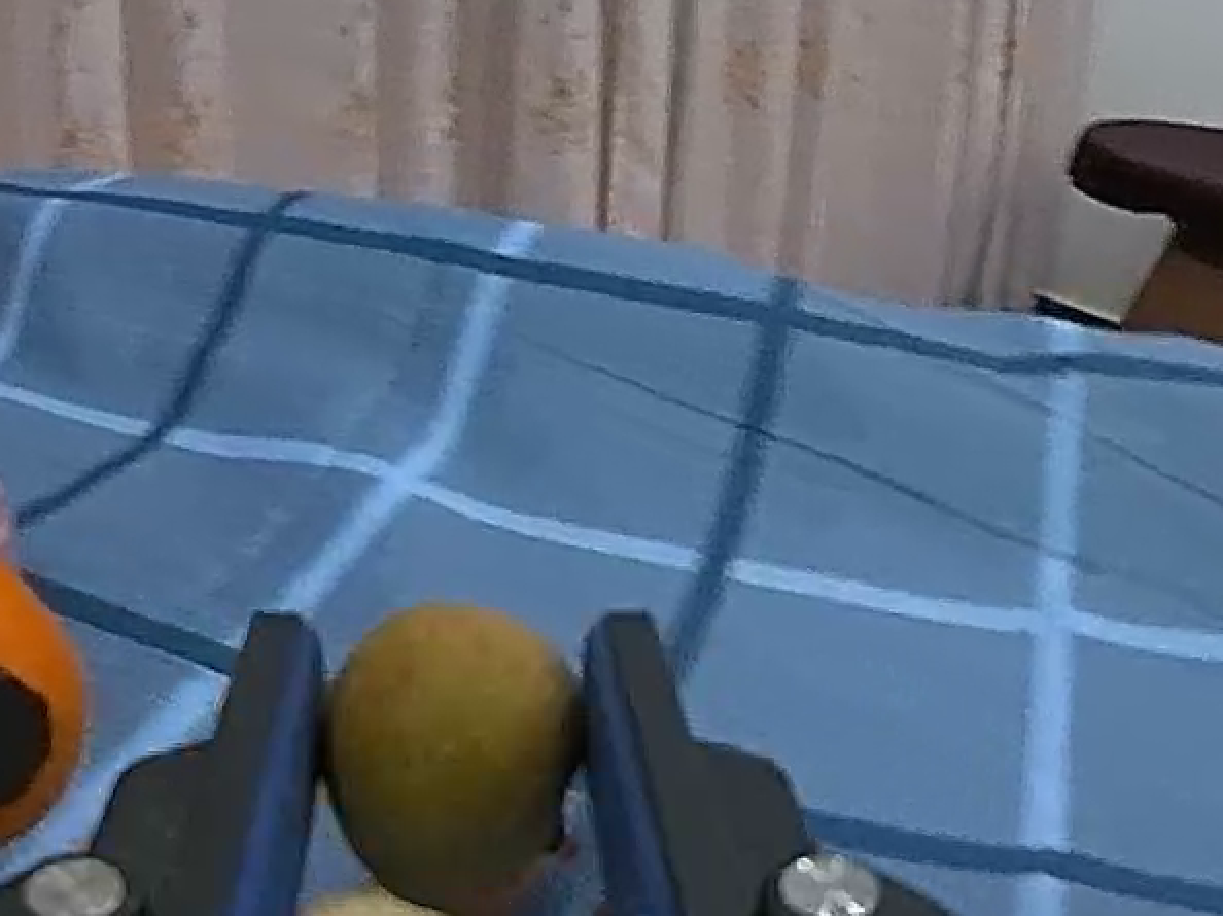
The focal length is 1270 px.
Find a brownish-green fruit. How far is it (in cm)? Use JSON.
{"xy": [449, 707], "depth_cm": 10.6}
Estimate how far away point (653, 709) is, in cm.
9.9
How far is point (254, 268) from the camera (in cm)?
49.6
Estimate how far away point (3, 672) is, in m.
0.142
